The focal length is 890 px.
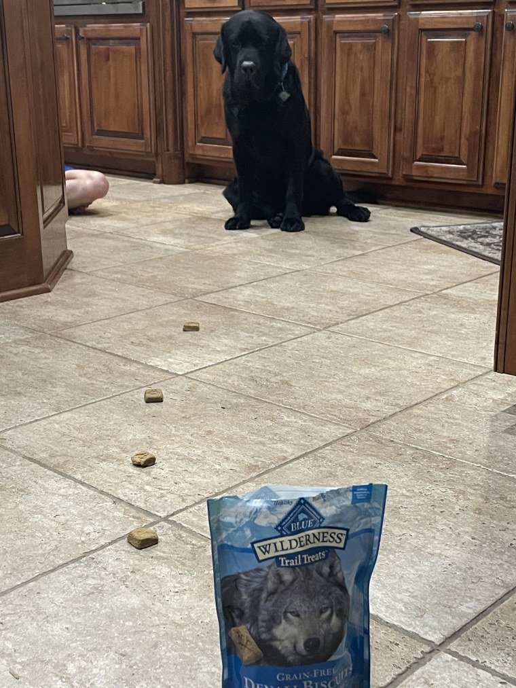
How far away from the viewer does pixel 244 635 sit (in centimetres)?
75

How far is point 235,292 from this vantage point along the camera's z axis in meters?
2.63

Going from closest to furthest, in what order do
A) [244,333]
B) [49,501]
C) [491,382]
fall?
[49,501], [491,382], [244,333]

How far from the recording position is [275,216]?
3.63m

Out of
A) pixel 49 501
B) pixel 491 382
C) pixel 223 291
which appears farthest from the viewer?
pixel 223 291

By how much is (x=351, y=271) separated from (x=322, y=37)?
155 cm

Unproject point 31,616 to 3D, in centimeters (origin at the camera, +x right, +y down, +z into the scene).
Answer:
(-27, 33, 107)

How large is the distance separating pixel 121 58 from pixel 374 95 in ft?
5.08

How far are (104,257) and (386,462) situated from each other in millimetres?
1827

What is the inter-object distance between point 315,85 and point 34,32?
5.46 feet

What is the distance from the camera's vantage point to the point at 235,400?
178 centimetres

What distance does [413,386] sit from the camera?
1.86 m

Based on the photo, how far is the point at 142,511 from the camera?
1.33m

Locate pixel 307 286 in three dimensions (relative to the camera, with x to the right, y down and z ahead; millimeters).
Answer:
(149, -174, 2695)

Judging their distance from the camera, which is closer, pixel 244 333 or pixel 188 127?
pixel 244 333

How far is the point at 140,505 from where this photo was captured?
4.42ft

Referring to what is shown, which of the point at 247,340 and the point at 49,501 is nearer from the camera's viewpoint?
the point at 49,501

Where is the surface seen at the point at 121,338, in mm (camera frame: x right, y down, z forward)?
(-335, -13, 2188)

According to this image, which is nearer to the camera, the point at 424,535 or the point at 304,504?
the point at 304,504

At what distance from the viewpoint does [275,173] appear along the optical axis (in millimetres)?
3547

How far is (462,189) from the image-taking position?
12.4ft

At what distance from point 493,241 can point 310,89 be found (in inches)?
49.7

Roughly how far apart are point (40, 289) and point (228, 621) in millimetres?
1996
